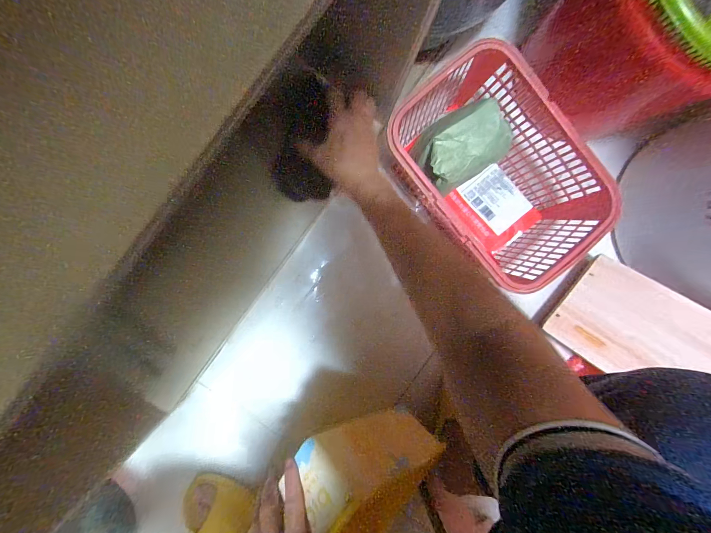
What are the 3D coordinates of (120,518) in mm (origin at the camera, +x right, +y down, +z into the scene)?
(-377, 405, 492)

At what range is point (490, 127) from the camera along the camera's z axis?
0.433 meters

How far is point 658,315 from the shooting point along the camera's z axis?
532mm

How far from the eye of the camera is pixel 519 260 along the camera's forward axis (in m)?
0.498

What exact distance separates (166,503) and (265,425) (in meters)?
0.263

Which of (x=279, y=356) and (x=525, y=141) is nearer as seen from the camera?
(x=525, y=141)

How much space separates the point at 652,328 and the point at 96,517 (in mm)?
934

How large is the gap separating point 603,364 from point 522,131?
1.270ft

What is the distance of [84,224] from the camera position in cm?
30.1

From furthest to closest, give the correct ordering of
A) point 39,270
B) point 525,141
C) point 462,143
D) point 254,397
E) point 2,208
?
1. point 254,397
2. point 525,141
3. point 462,143
4. point 39,270
5. point 2,208

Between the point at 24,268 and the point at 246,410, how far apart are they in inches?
15.42

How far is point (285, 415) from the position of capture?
1.782 ft

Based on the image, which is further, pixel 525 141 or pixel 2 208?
pixel 525 141

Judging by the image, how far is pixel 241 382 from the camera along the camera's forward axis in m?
0.549

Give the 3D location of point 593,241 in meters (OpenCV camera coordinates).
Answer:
(0.333, -0.035, 0.438)

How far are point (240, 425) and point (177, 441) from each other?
0.344 ft

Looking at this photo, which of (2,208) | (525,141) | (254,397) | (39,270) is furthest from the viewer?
(254,397)

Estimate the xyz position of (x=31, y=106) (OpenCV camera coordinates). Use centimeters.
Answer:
(-25.9, -12.8, 24.3)

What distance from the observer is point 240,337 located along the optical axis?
1.809 feet

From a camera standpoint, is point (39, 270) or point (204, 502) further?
point (204, 502)

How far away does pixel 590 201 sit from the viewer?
0.464 metres

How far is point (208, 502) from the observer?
0.504 m

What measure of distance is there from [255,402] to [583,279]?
0.612 m
